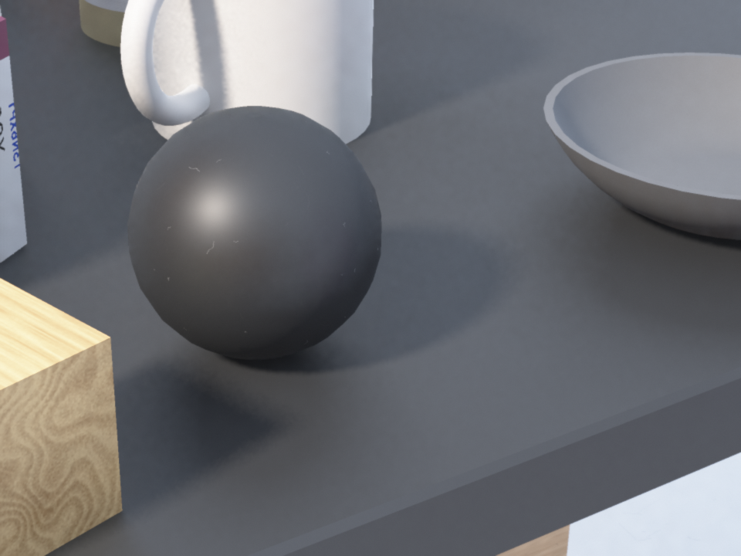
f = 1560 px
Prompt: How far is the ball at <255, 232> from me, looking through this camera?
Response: 37.7cm.

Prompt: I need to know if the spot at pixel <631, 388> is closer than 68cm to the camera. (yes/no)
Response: Yes.

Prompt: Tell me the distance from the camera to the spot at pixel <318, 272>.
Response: 38.4cm.

